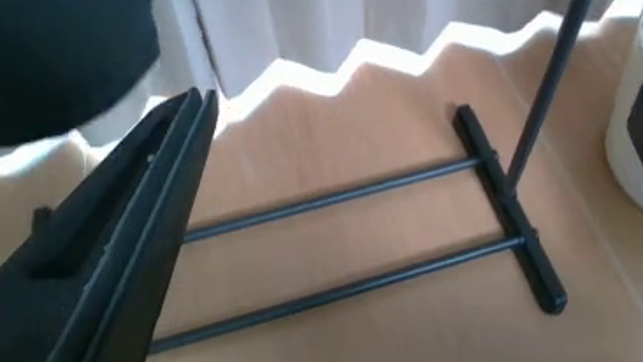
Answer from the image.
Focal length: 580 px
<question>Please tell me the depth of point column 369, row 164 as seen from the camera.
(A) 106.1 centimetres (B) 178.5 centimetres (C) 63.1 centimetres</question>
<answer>A</answer>
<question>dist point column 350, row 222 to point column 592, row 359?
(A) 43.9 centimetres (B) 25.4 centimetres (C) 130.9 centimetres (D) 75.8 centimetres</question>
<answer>A</answer>
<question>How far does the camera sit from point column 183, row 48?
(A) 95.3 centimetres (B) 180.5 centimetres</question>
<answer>A</answer>
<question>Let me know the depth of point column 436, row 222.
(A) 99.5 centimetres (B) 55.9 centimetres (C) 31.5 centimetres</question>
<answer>A</answer>
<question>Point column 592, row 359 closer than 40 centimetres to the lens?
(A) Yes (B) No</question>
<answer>B</answer>
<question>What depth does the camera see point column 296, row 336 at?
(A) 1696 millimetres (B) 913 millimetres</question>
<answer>B</answer>
